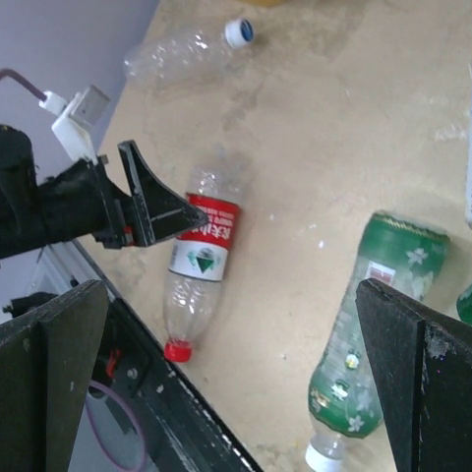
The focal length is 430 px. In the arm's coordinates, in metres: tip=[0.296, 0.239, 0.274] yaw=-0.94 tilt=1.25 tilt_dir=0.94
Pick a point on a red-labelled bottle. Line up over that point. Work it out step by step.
Red-labelled bottle: at (202, 248)
Going straight down, the gripper lands at: (452, 318)
Error right in the picture ≈ -0.230 m
Error up in the picture ≈ 0.082 m
Picture right, in the arm's axes = (cos(yaw), sin(yaw)) = (cos(-0.94), sin(-0.94)) = (0.590, -0.808)
Picture up, in the arm's axes = (-sin(yaw), cos(yaw)) = (0.808, 0.590)
Move = error right * picture right + error up * picture up = -0.230 * (0.590, -0.808) + 0.082 * (0.808, 0.590) = (-0.069, 0.234) m
Target = tip + move = (0.296, 0.239) + (-0.069, 0.234) = (0.227, 0.473) m
Length of the move = sqrt((-0.069)^2 + 0.234^2) = 0.244 m
Already lined up (within 0.02 m)? 0.244 >= 0.02, so no
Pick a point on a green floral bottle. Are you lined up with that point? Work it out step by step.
Green floral bottle: at (402, 250)
Going straight down, the gripper lands at: (452, 318)
Error right in the picture ≈ -0.012 m
Error up in the picture ≈ 0.047 m
Picture right, in the arm's axes = (cos(yaw), sin(yaw)) = (cos(-0.94), sin(-0.94)) = (0.590, -0.808)
Picture up, in the arm's axes = (-sin(yaw), cos(yaw)) = (0.808, 0.590)
Move = error right * picture right + error up * picture up = -0.012 * (0.590, -0.808) + 0.047 * (0.808, 0.590) = (0.031, 0.037) m
Target = tip + move = (0.296, 0.239) + (0.031, 0.037) = (0.327, 0.276) m
Length of the move = sqrt(0.031^2 + 0.037^2) = 0.048 m
Lined up (within 0.02 m)? 0.048 >= 0.02, so no
